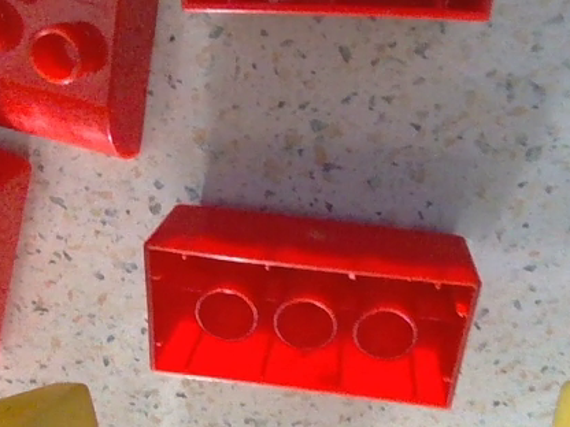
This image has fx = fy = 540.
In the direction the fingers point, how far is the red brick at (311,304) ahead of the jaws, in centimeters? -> The red brick at (311,304): 2.3 centimeters.
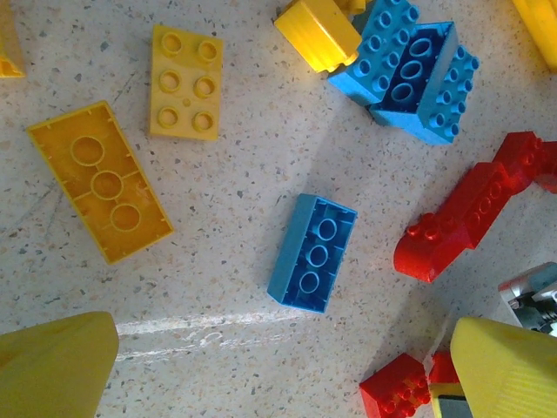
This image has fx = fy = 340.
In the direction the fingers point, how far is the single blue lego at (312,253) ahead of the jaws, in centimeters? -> The single blue lego at (312,253): 10.0 centimeters.
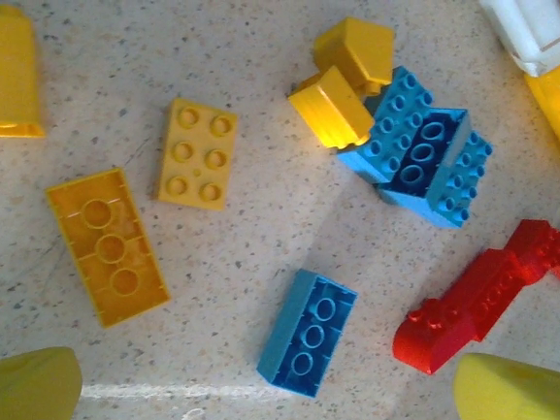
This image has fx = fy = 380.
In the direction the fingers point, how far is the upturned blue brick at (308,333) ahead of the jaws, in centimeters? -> The upturned blue brick at (308,333): 9.7 centimeters.
